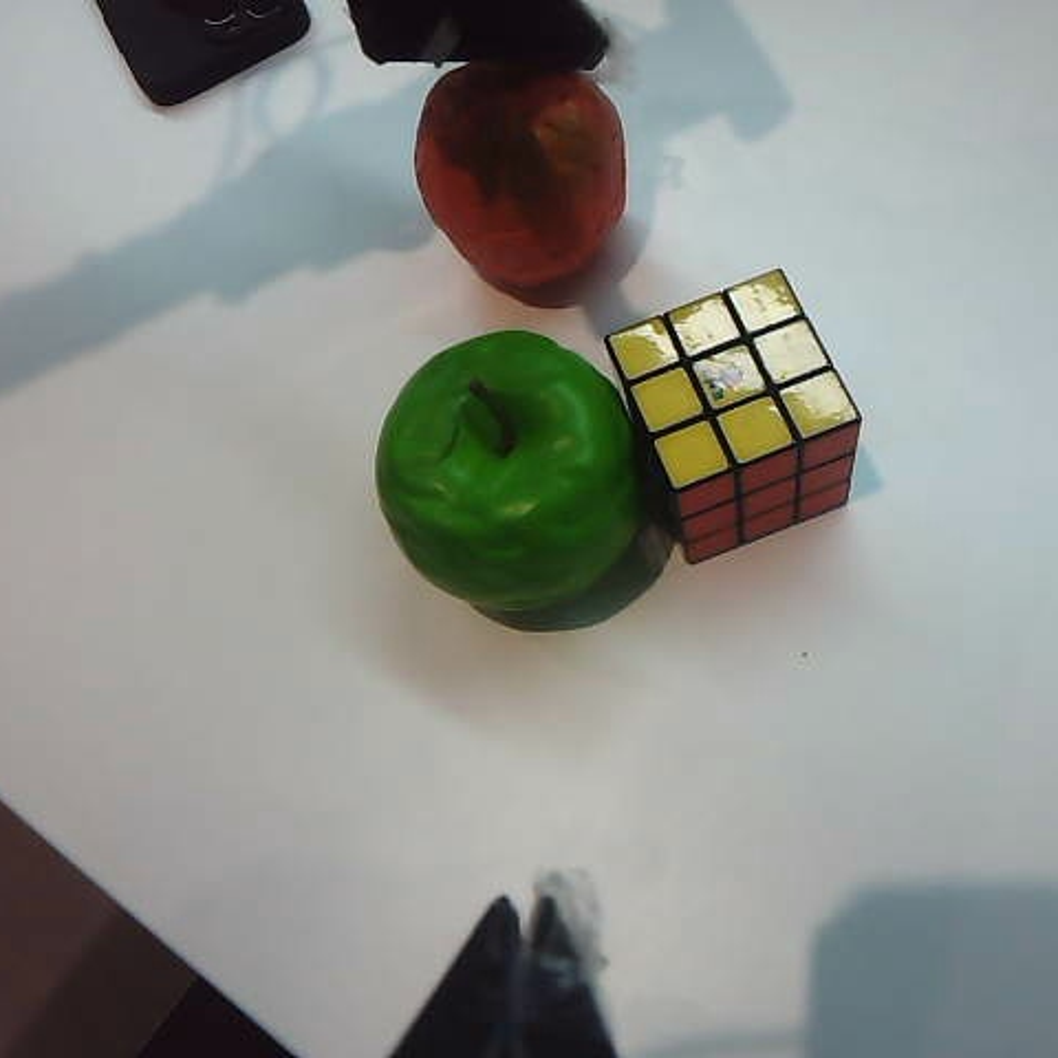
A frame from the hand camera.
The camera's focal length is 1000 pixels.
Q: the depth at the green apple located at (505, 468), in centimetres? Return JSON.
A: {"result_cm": 27.6}
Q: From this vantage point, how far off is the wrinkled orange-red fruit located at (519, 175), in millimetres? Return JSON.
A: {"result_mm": 319}
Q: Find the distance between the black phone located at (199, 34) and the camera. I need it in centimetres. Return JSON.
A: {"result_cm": 43.6}
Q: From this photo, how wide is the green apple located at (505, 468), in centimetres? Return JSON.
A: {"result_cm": 7.4}
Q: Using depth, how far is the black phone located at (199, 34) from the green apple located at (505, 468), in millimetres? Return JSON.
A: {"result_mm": 296}
